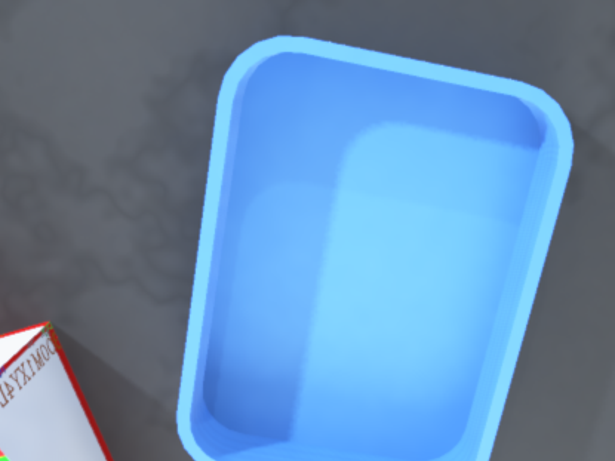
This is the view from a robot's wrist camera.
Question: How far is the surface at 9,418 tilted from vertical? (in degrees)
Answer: About 0°

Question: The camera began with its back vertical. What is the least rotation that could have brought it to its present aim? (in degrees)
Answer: About 76°

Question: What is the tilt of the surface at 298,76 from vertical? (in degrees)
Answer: About 90°

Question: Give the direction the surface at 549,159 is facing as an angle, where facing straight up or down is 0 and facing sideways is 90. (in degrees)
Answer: About 90°

